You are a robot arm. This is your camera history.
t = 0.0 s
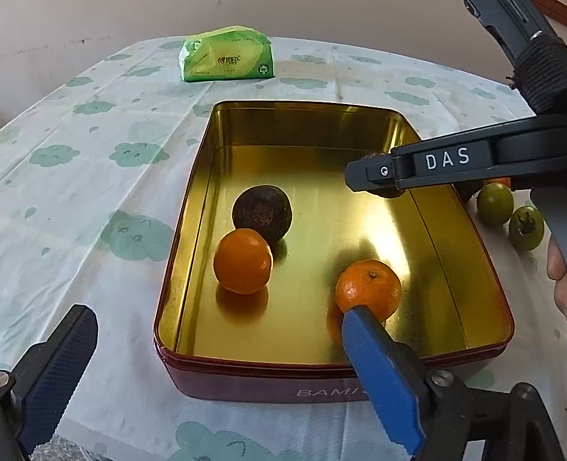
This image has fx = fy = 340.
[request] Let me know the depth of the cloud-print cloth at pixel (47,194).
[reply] 25.3 centimeters
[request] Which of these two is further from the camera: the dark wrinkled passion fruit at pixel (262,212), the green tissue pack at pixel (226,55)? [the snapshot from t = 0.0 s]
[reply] the green tissue pack
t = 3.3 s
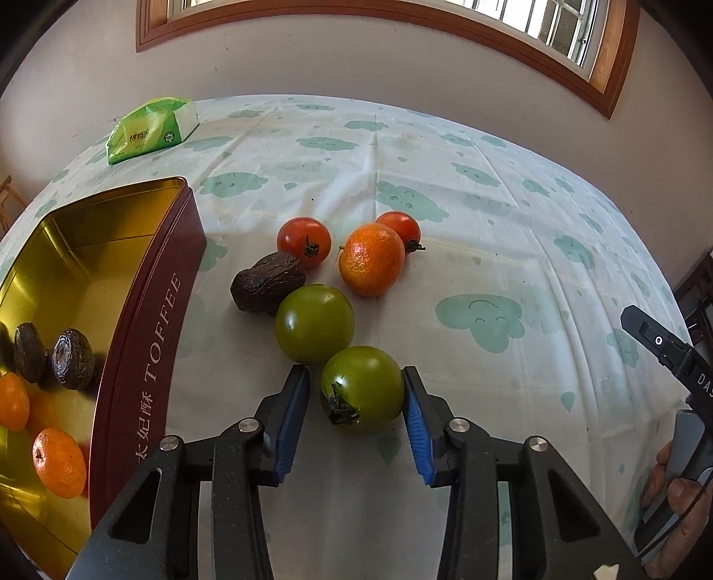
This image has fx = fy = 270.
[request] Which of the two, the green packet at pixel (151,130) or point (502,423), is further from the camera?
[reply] the green packet at pixel (151,130)
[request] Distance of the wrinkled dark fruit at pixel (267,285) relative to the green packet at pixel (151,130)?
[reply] 34.5 centimeters
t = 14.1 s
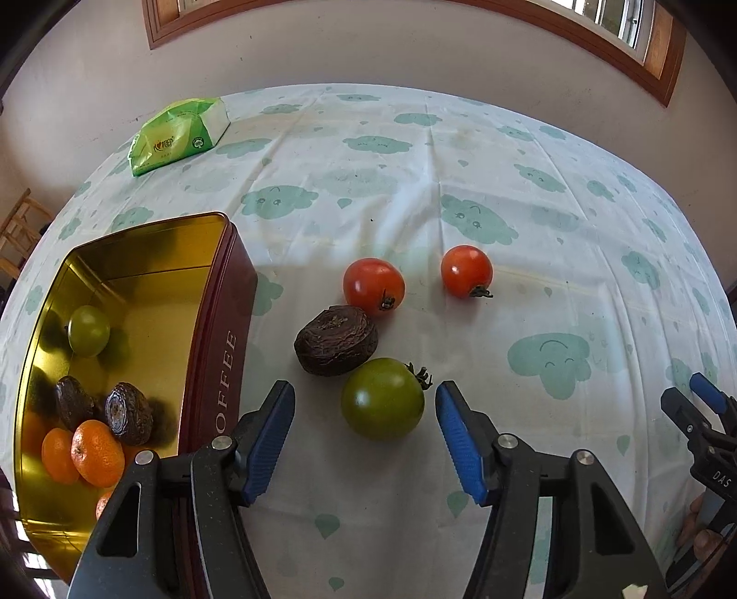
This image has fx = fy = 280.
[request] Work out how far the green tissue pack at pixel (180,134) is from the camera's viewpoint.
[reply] 24.0 centimeters
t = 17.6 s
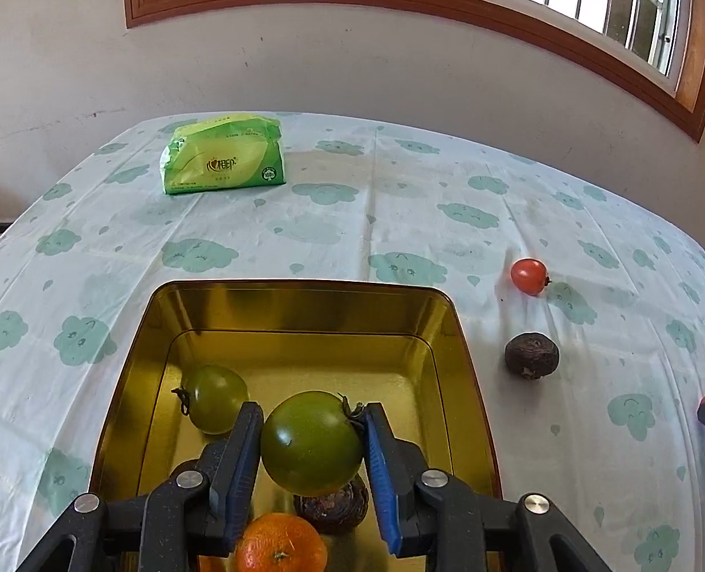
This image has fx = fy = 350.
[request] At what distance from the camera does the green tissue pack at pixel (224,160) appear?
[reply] 33.7 centimeters
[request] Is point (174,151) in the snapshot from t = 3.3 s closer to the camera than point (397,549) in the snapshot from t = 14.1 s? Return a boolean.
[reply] false
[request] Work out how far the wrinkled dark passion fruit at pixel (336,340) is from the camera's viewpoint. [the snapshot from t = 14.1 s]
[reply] 12.3 centimeters
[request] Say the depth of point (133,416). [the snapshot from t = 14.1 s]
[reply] 10.4 centimeters
